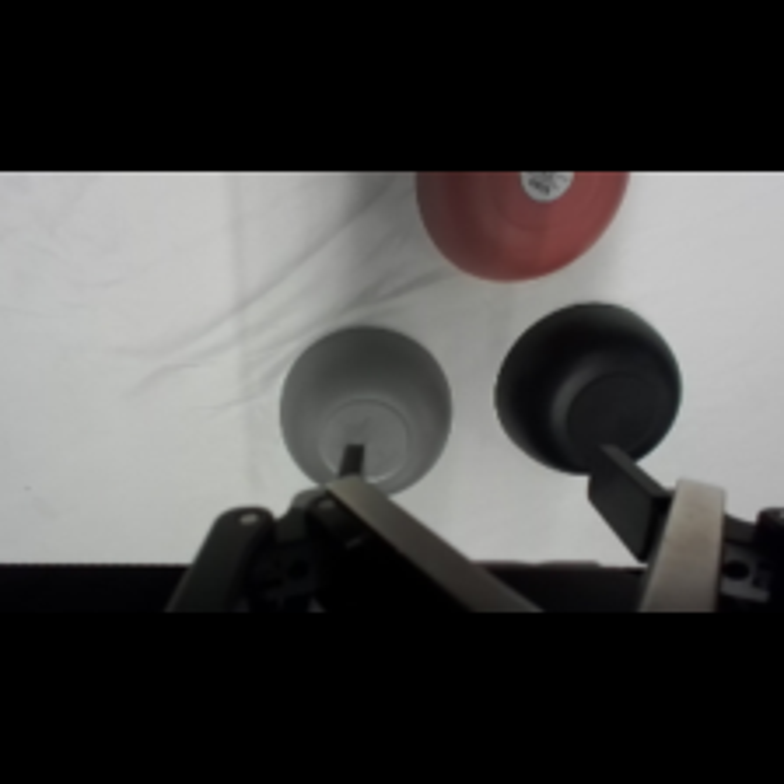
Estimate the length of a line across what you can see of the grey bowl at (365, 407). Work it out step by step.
Actual size ≈ 16.4 cm
Edge pixels: (281, 395), (451, 419)
Size in pixels = √((451 - 281)² + (419 - 395)²) = 172 px
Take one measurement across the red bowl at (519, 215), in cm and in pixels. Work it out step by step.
Actual size ≈ 15.4 cm
Edge pixels: (425, 227), (607, 227)
Size in pixels = 607 - 425 = 182 px
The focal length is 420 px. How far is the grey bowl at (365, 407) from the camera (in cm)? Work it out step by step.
Depth = focal length × actual size / size in pixels = 420 × 16.4 / 172 = 40.0 cm
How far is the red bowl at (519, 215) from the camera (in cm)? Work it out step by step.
Depth = focal length × actual size / size in pixels = 420 × 15.4 / 182 = 35.5 cm
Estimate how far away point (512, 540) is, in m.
0.51
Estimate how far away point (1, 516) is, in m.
0.46
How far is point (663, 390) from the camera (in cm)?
38.3
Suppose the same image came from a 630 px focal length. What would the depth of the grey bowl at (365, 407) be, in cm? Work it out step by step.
Depth = focal length × actual size / size in pixels = 630 × 16.4 / 172 = 60.1 cm
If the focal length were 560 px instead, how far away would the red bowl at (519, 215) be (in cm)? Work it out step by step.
Depth = focal length × actual size / size in pixels = 560 × 15.4 / 182 = 47.4 cm
